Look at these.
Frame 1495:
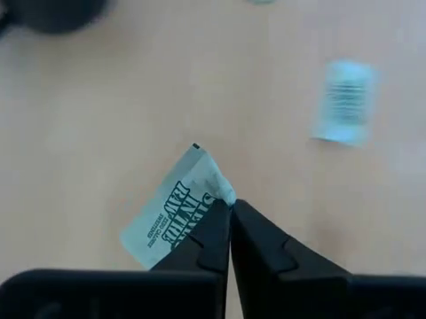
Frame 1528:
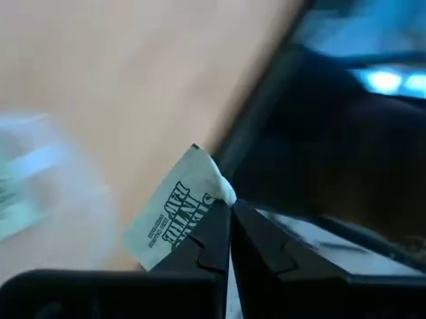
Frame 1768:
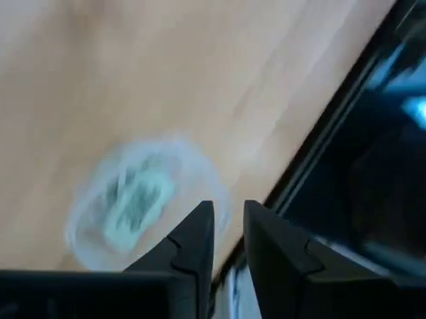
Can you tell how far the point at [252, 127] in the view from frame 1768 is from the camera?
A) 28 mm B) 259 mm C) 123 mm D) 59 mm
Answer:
B) 259 mm
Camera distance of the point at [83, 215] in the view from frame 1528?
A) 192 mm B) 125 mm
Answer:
A) 192 mm
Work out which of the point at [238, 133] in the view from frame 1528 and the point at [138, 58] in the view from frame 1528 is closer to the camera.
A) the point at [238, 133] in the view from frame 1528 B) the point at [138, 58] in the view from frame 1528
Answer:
B) the point at [138, 58] in the view from frame 1528
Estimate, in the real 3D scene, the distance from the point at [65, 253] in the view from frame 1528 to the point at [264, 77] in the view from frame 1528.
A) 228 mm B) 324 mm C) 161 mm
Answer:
A) 228 mm
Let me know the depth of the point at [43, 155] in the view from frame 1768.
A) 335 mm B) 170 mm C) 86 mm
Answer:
B) 170 mm
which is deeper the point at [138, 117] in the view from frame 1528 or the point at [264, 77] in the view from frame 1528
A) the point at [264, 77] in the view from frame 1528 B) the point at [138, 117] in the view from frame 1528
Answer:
A) the point at [264, 77] in the view from frame 1528
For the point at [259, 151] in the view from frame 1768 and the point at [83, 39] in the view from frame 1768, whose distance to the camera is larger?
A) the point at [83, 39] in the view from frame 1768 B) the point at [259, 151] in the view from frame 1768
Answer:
B) the point at [259, 151] in the view from frame 1768
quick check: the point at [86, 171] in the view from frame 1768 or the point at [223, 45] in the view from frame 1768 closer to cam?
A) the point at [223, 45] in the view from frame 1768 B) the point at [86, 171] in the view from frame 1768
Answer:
B) the point at [86, 171] in the view from frame 1768
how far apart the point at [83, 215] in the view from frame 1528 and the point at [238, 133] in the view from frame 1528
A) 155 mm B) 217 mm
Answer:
A) 155 mm
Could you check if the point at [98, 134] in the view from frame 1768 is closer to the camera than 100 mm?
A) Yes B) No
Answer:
B) No
